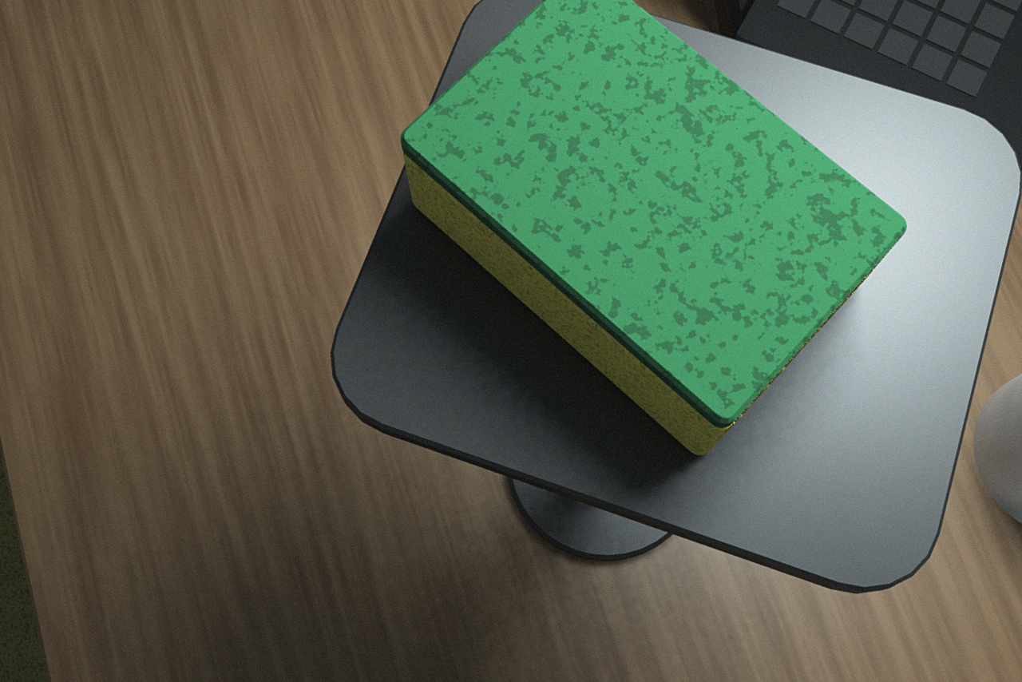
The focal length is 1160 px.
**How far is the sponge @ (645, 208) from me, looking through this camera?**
25.6 centimeters

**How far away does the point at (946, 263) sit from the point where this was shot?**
29.1 centimeters

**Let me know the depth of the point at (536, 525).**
53.0 centimeters

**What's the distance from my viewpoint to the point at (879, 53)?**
59.6 centimeters

